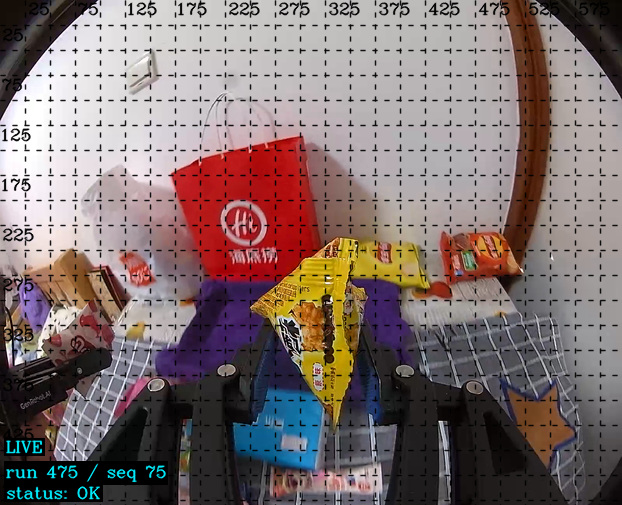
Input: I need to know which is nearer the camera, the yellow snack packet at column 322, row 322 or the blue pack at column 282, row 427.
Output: yellow snack packet
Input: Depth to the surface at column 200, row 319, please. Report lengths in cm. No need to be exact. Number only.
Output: 39
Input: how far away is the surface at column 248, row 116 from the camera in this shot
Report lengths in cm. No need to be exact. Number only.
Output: 37
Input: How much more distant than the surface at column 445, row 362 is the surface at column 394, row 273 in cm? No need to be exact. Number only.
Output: 14
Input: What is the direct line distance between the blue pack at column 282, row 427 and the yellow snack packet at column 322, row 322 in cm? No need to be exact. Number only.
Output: 19
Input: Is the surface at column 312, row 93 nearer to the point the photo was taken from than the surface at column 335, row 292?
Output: nope
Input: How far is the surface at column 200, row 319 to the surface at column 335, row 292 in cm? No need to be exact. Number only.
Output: 38
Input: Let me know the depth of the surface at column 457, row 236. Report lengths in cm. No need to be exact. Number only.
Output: 45
